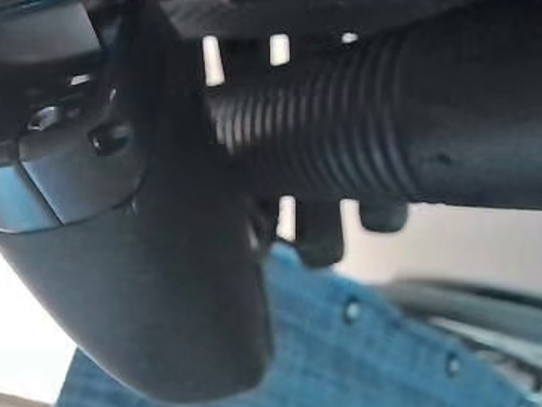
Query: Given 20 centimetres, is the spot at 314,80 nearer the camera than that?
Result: yes
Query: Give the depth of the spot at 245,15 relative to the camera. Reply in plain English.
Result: Looks like 7.3 centimetres.
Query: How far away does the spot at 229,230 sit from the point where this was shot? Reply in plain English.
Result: Estimated at 8.3 centimetres.
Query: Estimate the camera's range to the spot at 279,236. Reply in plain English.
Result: The camera is 14.6 centimetres from the spot at 279,236.
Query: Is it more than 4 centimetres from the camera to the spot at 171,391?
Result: yes
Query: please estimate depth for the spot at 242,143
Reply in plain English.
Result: 8.2 centimetres from the camera.
